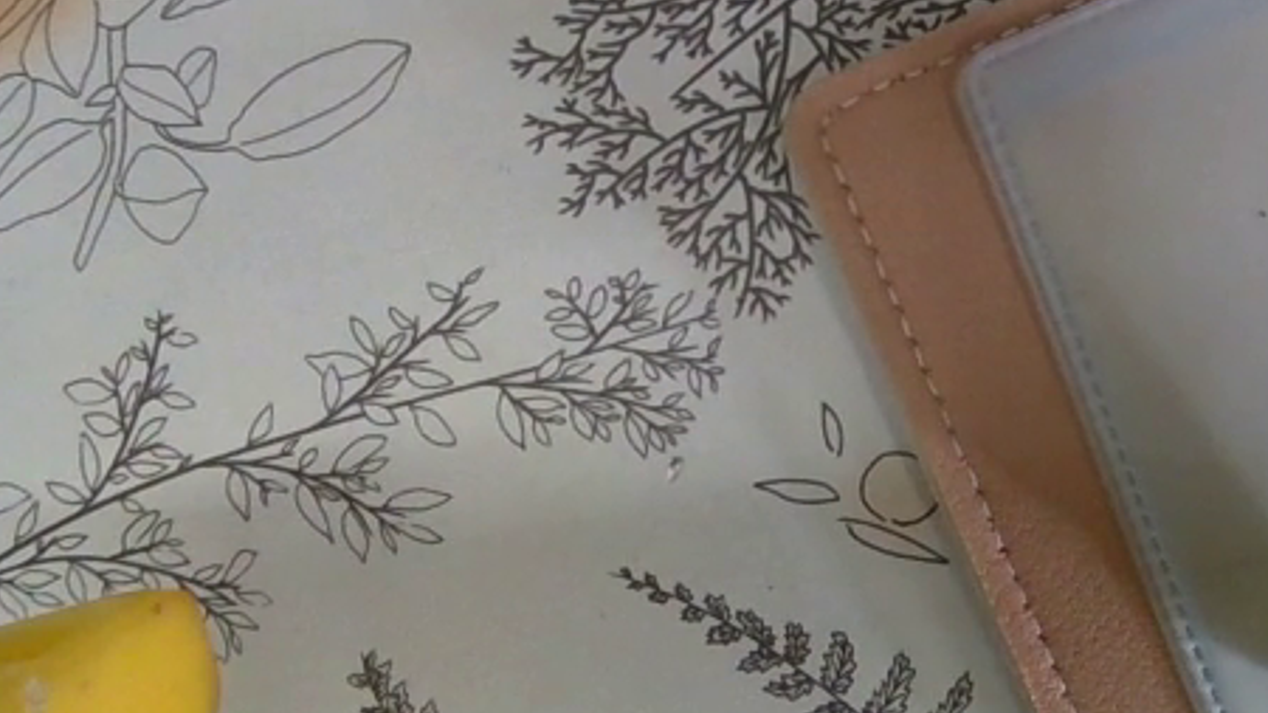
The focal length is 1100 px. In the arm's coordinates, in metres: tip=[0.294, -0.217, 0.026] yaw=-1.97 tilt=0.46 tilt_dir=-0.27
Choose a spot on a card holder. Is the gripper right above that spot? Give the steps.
Card holder: at (1227, 238)
Going straight down, the gripper lands at: (762, 589)
Gap right in the image ~ 0.043 m
Gap up in the image ~ 0.032 m
Image right, in the arm's axes = (cos(yaw), sin(yaw)) = (cos(-1.97), sin(-1.97)) = (-0.389, -0.921)
Image up, in the arm's axes = (-sin(yaw), cos(yaw)) = (0.921, -0.389)
Move = gap right * image right + gap up * image up = 0.043 * (-0.389, -0.921) + 0.032 * (0.921, -0.389) = (0.013, -0.052) m
Goal = tip + move = (0.294, -0.217) + (0.013, -0.052) = (0.307, -0.269) m
Length of the move = sqrt(0.013**2 + (-0.052)**2) = 0.054 m
Lined up (within 0.02 m)? 0.054 >= 0.02, so no
